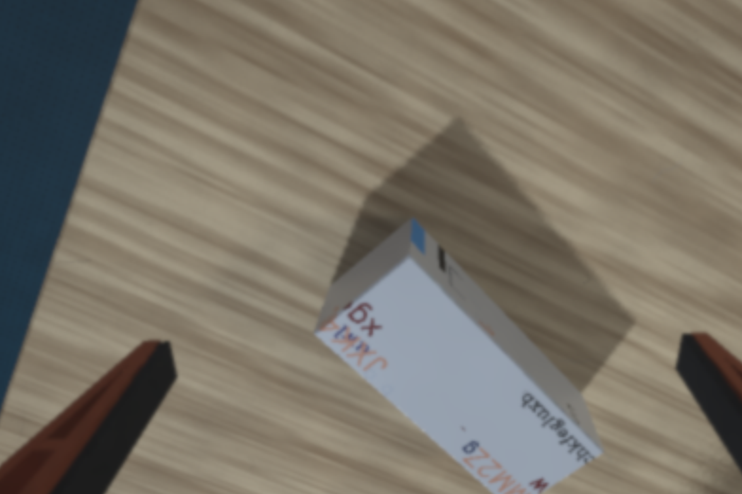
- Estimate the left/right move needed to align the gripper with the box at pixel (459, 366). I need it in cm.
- Right by 1.0 centimetres.
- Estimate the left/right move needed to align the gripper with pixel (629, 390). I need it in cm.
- Right by 8.9 centimetres.
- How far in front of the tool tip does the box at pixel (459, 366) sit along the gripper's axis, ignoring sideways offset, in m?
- 0.075 metres.
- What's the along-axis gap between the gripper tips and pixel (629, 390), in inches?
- 4.3 inches.
